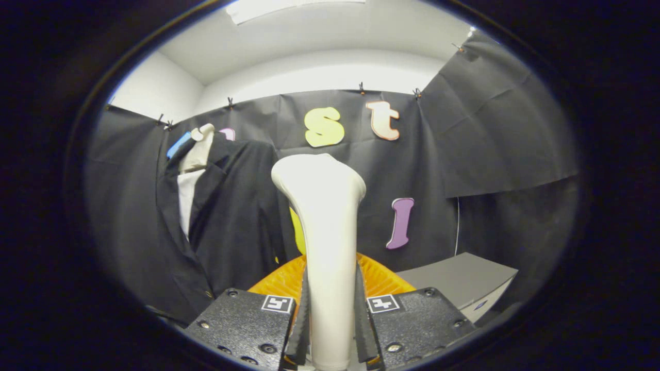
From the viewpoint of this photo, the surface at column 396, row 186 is 0.78 m away.
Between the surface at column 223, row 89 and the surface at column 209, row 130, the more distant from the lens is the surface at column 223, row 89.
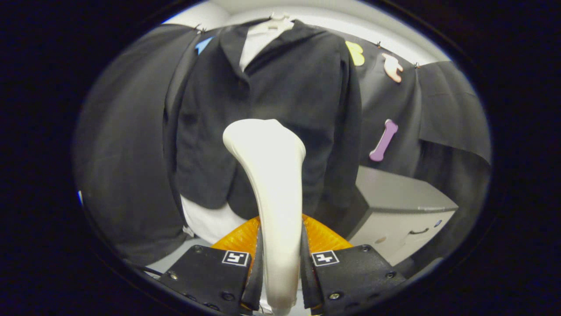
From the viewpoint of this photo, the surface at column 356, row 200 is 0.27 m away.
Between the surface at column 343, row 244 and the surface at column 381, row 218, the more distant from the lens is the surface at column 381, row 218.
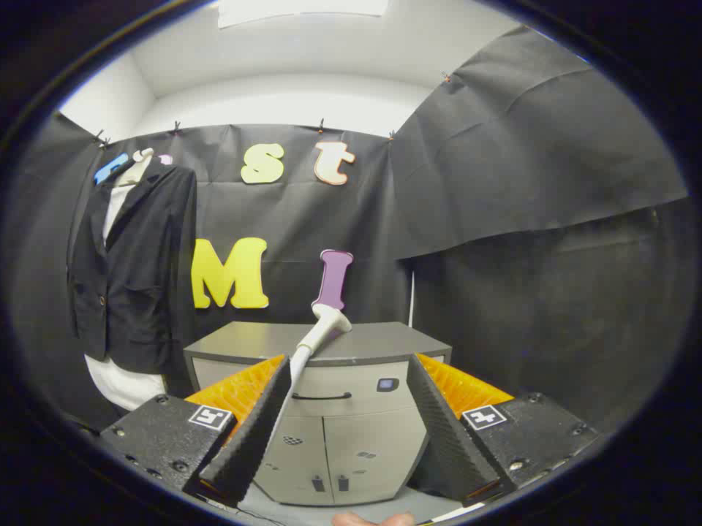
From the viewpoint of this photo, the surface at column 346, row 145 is 1.05 m away.
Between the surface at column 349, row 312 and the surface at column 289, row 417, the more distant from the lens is the surface at column 349, row 312.
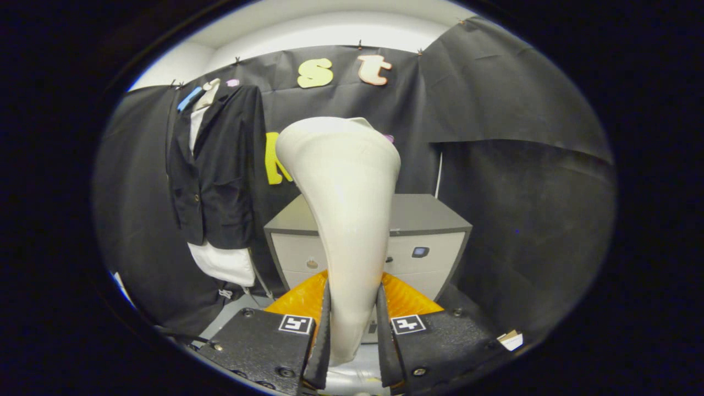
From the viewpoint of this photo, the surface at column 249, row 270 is 0.46 m away.
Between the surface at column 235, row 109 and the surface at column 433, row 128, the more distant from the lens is the surface at column 433, row 128.
